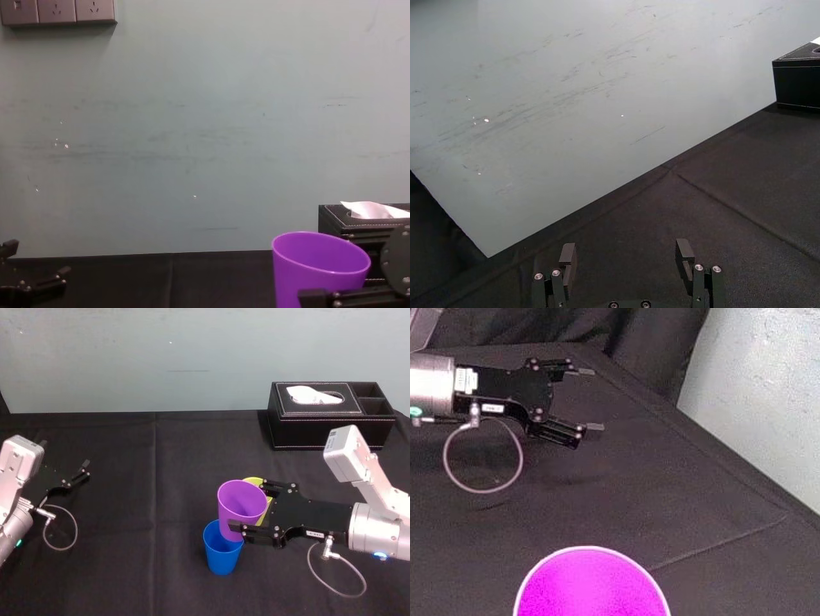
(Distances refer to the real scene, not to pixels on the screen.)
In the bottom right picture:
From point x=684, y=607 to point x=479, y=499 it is 24.3 cm.
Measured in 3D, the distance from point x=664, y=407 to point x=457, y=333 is 40.7 cm.
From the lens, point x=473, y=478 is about 49.7 cm away.
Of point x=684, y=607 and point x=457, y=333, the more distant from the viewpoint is point x=457, y=333.
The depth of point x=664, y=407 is 75.6 cm.
